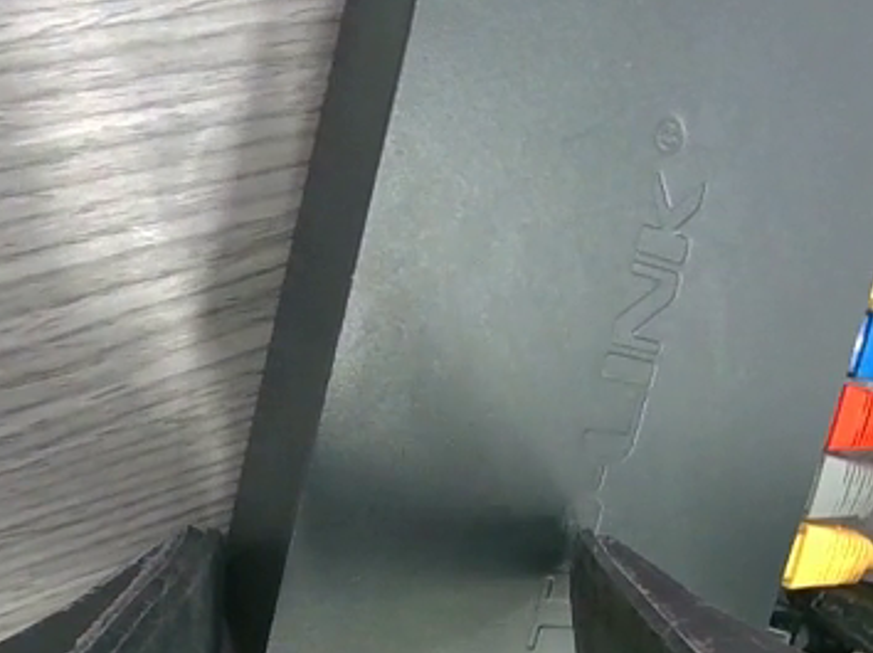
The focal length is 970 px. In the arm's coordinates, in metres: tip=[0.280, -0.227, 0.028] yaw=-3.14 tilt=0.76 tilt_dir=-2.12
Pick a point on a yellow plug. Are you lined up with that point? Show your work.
Yellow plug: pixel (834, 555)
Spot straight below the gripper: (394, 550)
Offset right in the image ≈ 0.098 m
Offset up in the image ≈ -0.017 m
Image right, in the arm's axes = (cos(yaw), sin(yaw)) = (cos(-3.14), sin(-3.14)) = (-1.000, -0.002)
Image up, in the arm's axes = (-sin(yaw), cos(yaw)) = (0.002, -1.000)
Move = offset right × image right + offset up × image up = 0.098 × (-1.000, -0.002) + (-0.017) × (0.002, -1.000) = (-0.098, 0.017) m
New position = tip + move = (0.280, -0.227) + (-0.098, 0.017) = (0.182, -0.210) m
Length of the move = √((-0.098)² + 0.017²) = 0.099 m
Lined up (within 0.02 m)? 0.099 ≥ 0.02, so no
